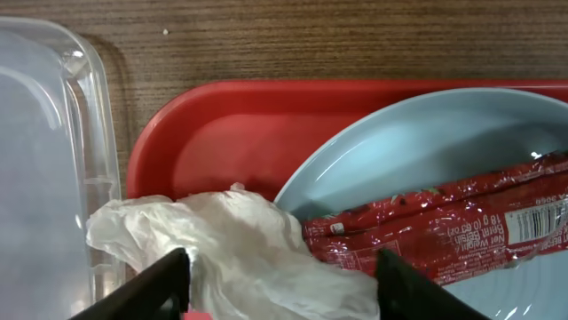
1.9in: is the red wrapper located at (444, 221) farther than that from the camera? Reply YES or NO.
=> YES.
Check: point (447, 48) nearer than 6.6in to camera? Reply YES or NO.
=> YES.
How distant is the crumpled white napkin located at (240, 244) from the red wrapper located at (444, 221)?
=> 3.3in or so.
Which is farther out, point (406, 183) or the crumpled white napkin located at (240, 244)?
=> Point (406, 183), it's more distant.
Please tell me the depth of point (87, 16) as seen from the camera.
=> Estimated at 5.0in.
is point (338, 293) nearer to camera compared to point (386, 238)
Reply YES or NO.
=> YES.
